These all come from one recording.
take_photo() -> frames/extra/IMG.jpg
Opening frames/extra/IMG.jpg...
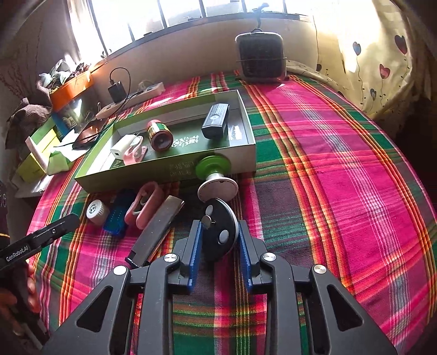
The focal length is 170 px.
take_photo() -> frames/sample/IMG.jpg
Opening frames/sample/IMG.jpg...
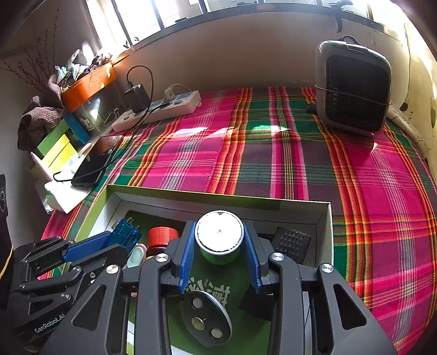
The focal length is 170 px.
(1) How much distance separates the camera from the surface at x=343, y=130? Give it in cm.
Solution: ~18.7 cm
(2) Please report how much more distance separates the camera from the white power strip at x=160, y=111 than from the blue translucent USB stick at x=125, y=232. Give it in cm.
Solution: ~20.5 cm
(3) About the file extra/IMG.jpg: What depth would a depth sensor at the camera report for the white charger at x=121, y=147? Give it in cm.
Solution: ~21.8 cm
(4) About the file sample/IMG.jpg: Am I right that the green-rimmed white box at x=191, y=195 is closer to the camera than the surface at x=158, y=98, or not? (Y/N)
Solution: Y
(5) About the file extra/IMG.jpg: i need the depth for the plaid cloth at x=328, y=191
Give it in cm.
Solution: ~13.6 cm
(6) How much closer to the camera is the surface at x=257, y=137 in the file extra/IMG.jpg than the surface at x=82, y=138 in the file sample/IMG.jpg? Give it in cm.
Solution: 24.5 cm
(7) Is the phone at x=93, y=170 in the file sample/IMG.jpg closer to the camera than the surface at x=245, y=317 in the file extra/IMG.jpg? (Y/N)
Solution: N
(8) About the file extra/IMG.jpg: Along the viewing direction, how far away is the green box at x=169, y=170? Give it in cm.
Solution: ~16.3 cm
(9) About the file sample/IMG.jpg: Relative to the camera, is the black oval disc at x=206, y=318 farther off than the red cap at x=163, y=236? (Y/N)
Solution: N
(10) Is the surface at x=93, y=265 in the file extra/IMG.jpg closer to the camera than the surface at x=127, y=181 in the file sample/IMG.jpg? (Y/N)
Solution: Y
